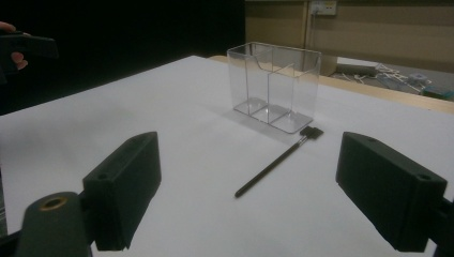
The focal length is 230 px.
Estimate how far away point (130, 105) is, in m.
0.451
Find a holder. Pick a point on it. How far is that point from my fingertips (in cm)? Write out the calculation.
Where the fingertips would meet: pixel (244, 141), depth: about 11.2 cm
Holder: pixel (263, 77), depth: about 32.0 cm
Ahead = object depth - fingertip depth = 32.0 - 11.2 = 20.8 cm
Right of the fingertips: about 4.3 cm
Down from the fingertips: about -7.6 cm
Straight-line distance = sqrt(ahead^2 + right^2 + down^2) = sqrt(20.8^2 + 4.3^2 + (-7.6)^2) = 22.6 cm
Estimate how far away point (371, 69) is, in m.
1.980
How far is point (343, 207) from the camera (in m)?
0.224
